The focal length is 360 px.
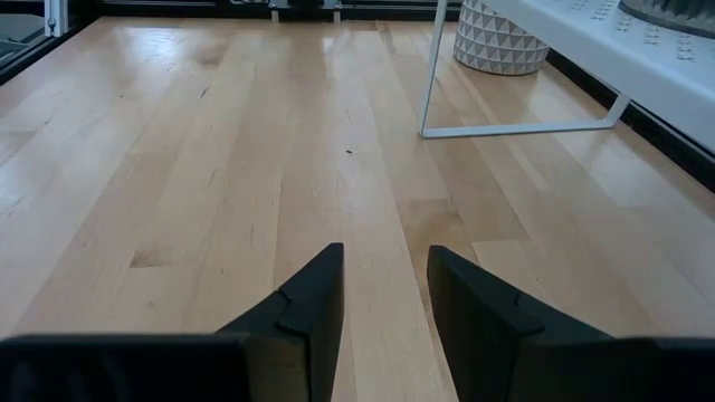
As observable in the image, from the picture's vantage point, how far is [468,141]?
36.5 centimetres

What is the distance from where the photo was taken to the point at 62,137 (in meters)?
0.34

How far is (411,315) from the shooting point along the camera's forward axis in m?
0.22

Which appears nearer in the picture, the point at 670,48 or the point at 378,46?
the point at 670,48

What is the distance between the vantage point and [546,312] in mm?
66

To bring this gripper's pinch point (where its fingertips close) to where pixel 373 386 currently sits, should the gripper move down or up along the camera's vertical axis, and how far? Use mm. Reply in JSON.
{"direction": "down", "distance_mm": 77}

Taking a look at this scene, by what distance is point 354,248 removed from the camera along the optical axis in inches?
10.02

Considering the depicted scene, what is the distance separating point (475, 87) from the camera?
0.46 meters

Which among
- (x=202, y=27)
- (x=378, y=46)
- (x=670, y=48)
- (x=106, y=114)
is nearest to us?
(x=670, y=48)

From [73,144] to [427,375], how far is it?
36.1 centimetres

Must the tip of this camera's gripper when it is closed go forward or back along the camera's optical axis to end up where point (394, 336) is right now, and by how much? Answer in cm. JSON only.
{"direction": "forward", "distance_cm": 9.8}

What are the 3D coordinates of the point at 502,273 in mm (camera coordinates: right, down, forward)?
(99, 49, 244)

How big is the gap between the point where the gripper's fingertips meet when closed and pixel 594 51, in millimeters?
120

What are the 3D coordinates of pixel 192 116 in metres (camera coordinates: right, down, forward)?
(-0.169, -0.087, 0.378)

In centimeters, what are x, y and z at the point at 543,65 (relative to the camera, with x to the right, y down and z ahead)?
(27.2, -19.4, 52.1)

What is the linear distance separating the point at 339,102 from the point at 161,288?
0.27 metres

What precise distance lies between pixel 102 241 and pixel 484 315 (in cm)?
26.8

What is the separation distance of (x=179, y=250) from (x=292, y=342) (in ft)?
0.72

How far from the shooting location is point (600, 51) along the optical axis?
0.463ft

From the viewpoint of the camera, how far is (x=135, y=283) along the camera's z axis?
0.23 metres

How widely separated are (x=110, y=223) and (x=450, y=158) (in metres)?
0.28

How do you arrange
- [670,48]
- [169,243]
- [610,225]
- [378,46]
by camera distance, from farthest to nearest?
[378,46] → [610,225] → [169,243] → [670,48]

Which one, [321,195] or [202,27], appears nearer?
[321,195]

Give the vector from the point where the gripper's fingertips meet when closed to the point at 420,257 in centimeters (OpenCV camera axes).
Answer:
(3.4, 2.1, 14.2)

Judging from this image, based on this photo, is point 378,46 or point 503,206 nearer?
point 503,206

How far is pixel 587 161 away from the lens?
347 millimetres

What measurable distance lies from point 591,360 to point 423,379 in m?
0.17
